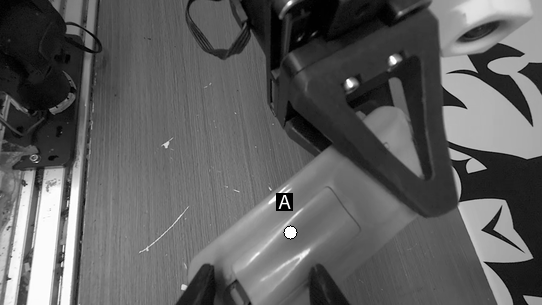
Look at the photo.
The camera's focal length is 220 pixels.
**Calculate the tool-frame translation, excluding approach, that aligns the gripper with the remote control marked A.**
right 0.5 inches, up 0.5 inches

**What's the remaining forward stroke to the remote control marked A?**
0.4 inches

